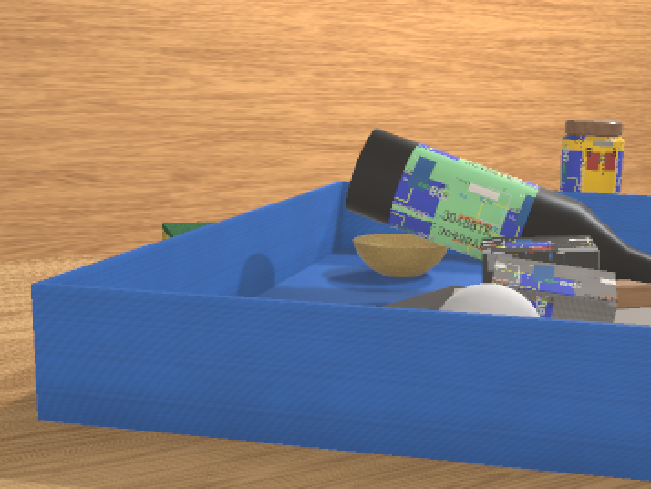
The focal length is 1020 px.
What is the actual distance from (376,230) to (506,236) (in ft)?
0.945

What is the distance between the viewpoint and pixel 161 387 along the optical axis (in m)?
0.535

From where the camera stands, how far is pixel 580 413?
0.474 metres

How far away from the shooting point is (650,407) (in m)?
0.464

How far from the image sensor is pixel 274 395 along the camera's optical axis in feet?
1.697

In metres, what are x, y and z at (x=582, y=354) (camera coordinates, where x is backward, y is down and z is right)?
(-0.469, 0.052, 0.121)

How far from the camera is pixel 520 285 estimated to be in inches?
25.78

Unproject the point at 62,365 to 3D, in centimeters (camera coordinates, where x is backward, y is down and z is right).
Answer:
(-54.9, 6.5, -13.9)

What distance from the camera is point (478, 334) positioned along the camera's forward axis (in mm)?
482

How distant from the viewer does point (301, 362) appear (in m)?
0.510

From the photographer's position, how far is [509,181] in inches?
33.45
